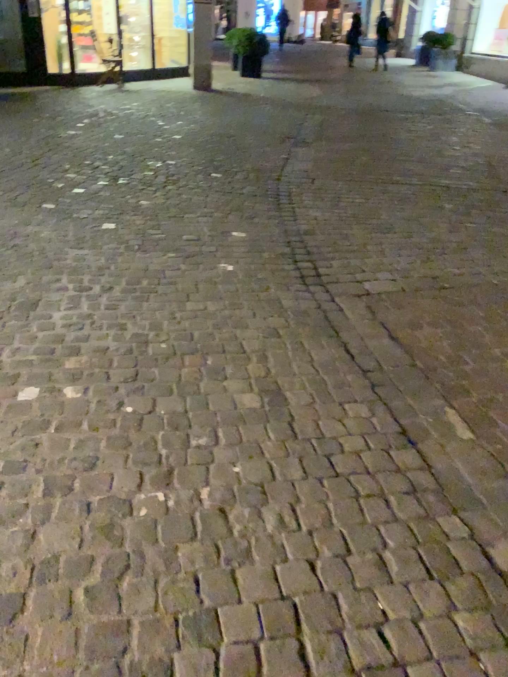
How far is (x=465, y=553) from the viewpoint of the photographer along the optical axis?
1605 mm

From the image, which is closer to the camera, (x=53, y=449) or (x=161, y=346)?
(x=53, y=449)

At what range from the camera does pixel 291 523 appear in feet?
5.37

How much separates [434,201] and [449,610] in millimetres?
3869

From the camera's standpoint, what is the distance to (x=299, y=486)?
5.81 ft

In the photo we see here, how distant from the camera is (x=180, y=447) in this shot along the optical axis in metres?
1.88

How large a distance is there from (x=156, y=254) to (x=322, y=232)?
1228 mm

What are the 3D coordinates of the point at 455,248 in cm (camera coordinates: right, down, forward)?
(134, -55, 373)

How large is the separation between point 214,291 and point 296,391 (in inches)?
37.0

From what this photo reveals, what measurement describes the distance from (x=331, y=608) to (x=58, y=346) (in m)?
1.51

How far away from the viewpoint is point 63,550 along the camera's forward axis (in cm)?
148

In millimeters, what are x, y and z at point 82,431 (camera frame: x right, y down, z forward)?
(-576, 337, 1894)

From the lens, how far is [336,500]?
5.70 ft

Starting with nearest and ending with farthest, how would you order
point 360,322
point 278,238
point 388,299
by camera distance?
point 360,322 < point 388,299 < point 278,238

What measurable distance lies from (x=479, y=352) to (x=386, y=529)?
1212mm

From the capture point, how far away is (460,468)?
1916 millimetres

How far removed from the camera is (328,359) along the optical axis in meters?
2.46

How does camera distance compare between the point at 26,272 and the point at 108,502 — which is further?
the point at 26,272

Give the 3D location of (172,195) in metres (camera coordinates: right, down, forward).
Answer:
(-0.63, -1.05, 4.38)

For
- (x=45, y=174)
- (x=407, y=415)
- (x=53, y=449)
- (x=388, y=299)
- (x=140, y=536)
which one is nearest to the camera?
(x=140, y=536)

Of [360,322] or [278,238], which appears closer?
[360,322]

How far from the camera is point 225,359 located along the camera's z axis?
2.38m

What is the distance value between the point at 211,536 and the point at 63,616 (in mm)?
422
